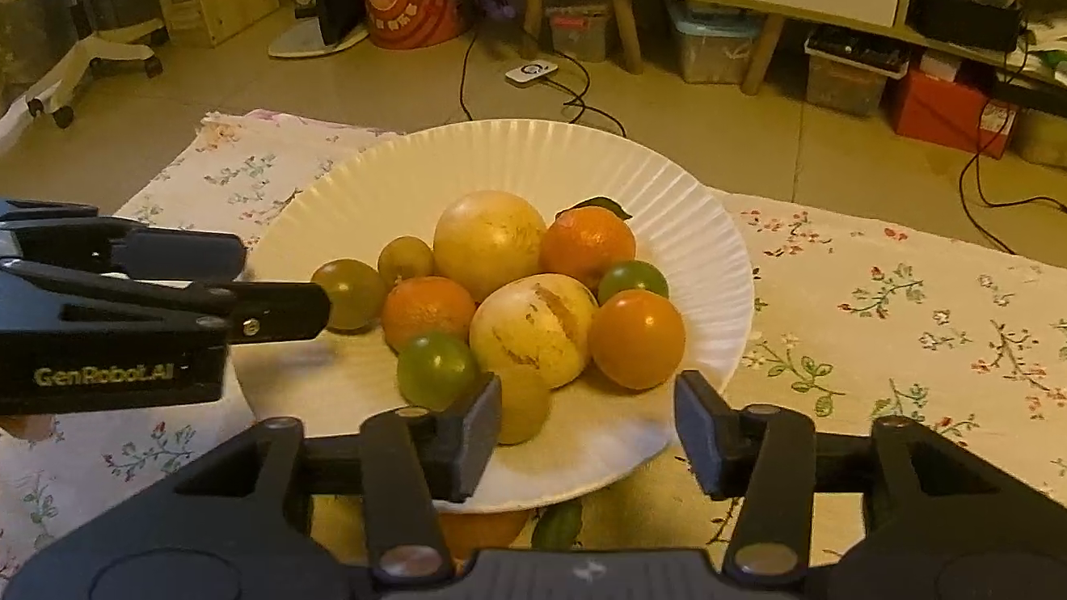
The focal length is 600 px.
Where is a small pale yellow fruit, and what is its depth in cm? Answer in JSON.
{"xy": [527, 398], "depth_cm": 18.7}
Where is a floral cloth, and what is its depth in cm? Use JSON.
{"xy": [837, 285], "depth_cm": 27.0}
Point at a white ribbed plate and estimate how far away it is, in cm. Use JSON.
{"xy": [334, 380], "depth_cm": 20.7}
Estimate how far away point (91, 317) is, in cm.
9.6
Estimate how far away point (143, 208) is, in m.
0.33
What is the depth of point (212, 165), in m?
0.36
